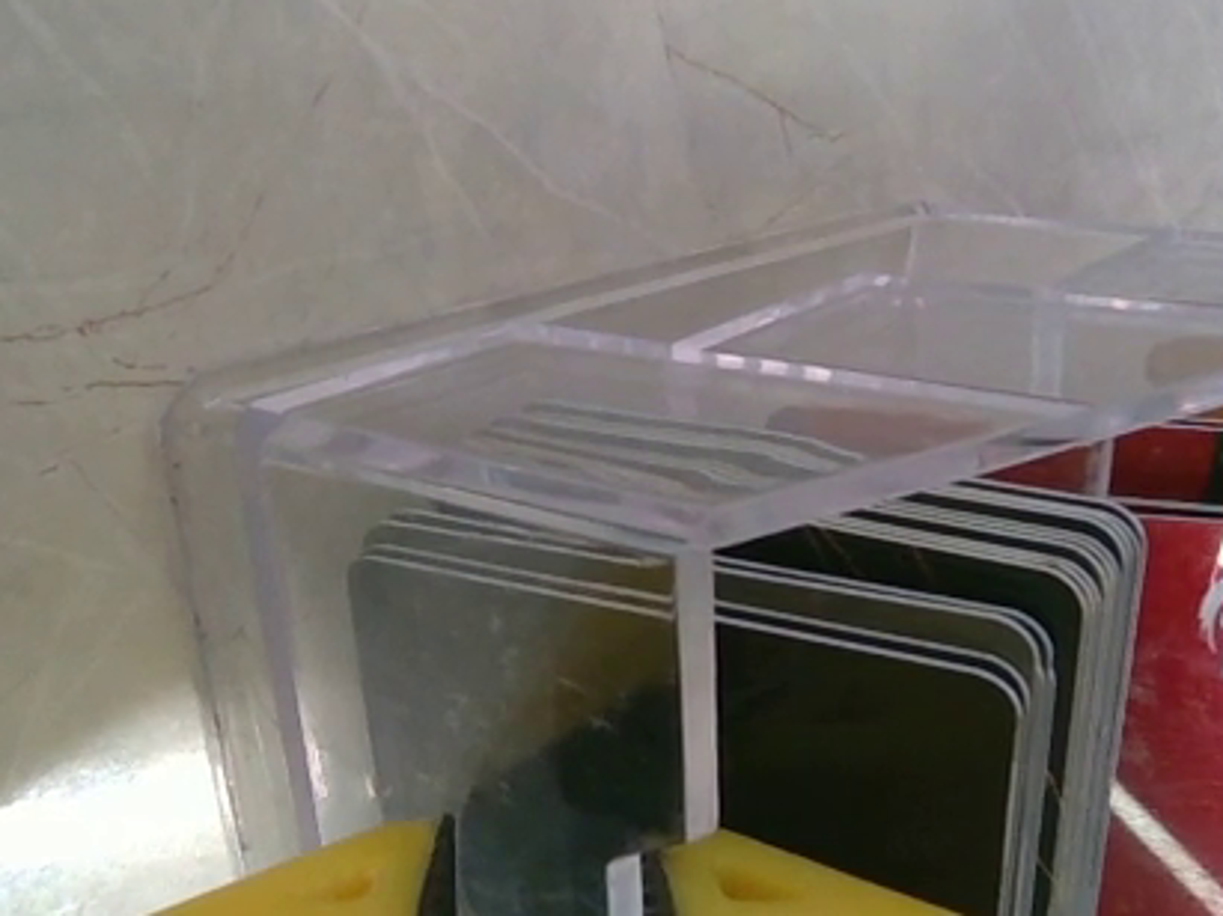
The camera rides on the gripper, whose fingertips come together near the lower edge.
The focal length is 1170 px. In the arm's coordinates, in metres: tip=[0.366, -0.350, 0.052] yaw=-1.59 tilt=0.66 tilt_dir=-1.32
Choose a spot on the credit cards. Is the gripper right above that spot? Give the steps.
Credit cards: pixel (882, 739)
Spot straight below the gripper: (546, 885)
Offset right in the picture ≈ 0.015 m
Offset up in the picture ≈ 0.017 m
Picture right, in the arm's axes = (cos(yaw), sin(yaw)) = (cos(-1.59), sin(-1.59)) = (-0.019, -1.000)
Picture up, in the arm's axes = (-sin(yaw), cos(yaw)) = (1.000, -0.019)
Move = offset right × picture right + offset up × picture up = 0.015 × (-0.019, -1.000) + 0.017 × (1.000, -0.019) = (0.017, -0.015) m
Goal = tip + move = (0.366, -0.350) + (0.017, -0.015) = (0.383, -0.365) m
Distance to move = √(0.017² + (-0.015)²) = 0.023 m
Lined up (within 0.02 m)? 0.023 ≥ 0.02, so no
